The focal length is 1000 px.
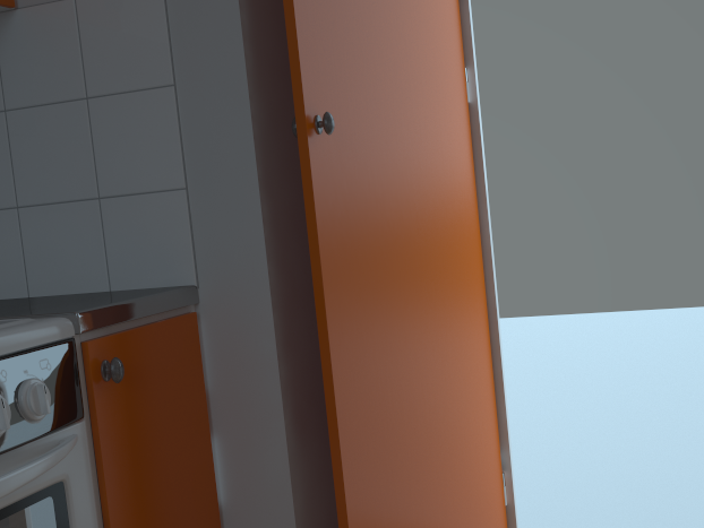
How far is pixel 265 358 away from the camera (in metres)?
1.81

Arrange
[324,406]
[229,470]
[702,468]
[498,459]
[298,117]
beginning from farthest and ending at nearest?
[702,468], [498,459], [324,406], [229,470], [298,117]

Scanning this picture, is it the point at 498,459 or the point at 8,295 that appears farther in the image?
the point at 498,459

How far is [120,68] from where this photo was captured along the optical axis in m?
1.85

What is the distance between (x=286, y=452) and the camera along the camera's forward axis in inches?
71.4

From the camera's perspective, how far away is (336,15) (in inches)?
73.2

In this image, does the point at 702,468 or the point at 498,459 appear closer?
the point at 498,459

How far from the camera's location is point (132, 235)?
1.88 m

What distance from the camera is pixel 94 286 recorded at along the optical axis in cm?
192

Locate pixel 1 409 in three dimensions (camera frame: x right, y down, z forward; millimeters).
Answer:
(-445, 186, 1284)

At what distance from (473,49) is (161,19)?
3.18 feet

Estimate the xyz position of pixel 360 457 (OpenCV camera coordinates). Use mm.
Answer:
(16, 354, 1828)

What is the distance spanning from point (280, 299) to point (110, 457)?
0.44 meters

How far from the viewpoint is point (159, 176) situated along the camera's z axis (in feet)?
6.06

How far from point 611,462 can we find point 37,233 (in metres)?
6.06

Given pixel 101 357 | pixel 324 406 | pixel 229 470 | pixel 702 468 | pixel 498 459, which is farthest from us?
pixel 702 468

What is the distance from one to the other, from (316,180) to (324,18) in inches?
12.0

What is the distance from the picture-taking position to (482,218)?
2.55 metres

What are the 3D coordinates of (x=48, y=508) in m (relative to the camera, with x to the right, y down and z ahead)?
(-0.43, 0.34, 1.41)

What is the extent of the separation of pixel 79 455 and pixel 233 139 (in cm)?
62

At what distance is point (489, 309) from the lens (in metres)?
2.56

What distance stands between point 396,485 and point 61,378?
770 mm

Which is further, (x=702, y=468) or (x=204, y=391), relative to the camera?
(x=702, y=468)
